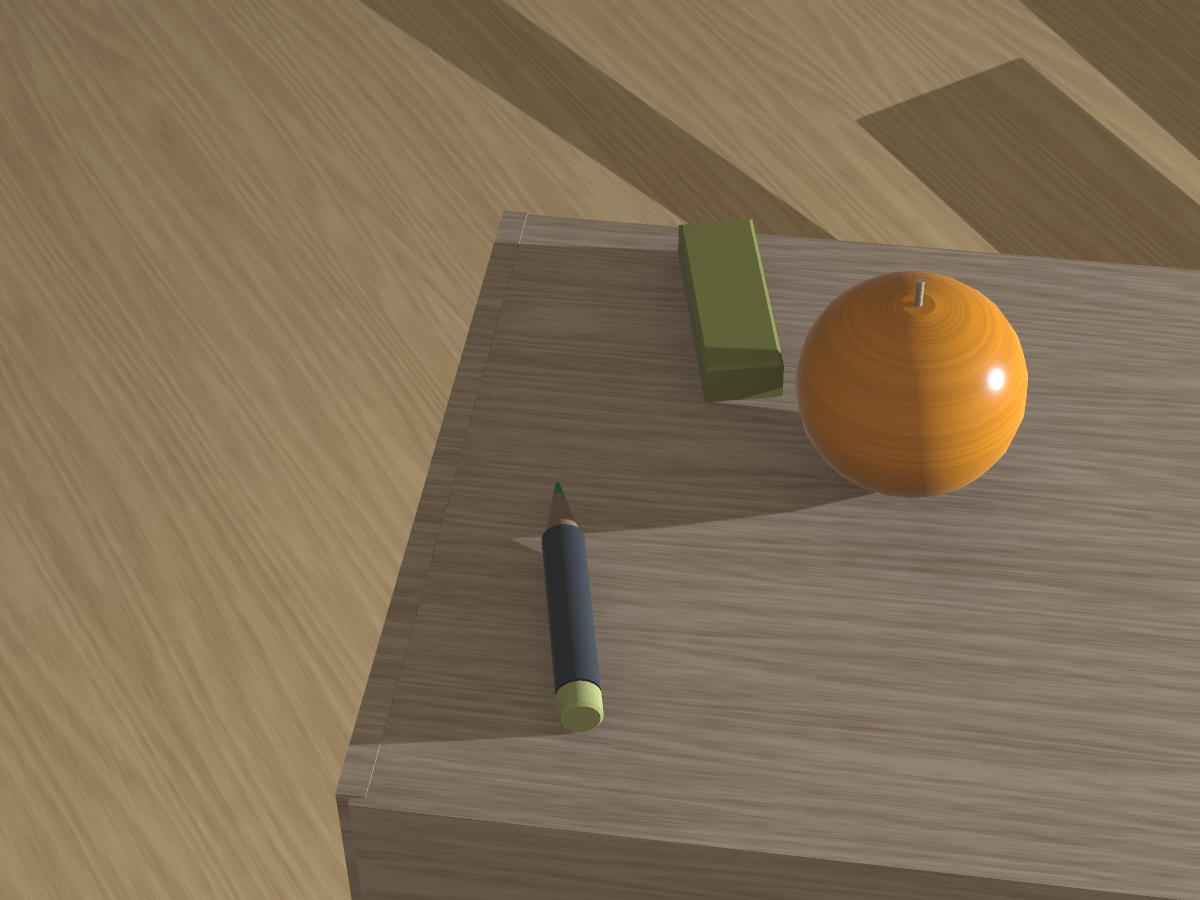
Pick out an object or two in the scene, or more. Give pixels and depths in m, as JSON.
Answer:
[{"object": "marker", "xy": [570, 620], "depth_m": 0.781}]

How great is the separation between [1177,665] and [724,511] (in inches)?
6.22

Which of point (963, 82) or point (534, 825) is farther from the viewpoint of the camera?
point (963, 82)

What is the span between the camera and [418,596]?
2.652ft

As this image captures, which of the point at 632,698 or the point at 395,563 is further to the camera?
the point at 395,563

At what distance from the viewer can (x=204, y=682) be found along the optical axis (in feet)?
8.83

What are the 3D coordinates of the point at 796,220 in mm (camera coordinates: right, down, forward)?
(259, -302, 3240)

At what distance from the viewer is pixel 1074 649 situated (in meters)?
0.79

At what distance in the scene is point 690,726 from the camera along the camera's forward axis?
0.77 metres

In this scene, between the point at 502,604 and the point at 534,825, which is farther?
the point at 502,604

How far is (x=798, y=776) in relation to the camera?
75.3 cm

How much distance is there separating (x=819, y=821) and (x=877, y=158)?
265.7 cm

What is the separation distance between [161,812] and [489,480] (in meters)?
1.81

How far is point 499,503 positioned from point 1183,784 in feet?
0.80

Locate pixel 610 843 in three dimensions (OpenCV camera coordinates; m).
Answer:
(0.003, 0.119, 0.742)

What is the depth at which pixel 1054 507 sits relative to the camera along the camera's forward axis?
0.83 m

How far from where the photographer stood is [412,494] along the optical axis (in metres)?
2.89

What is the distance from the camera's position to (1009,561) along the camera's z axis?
32.09 inches
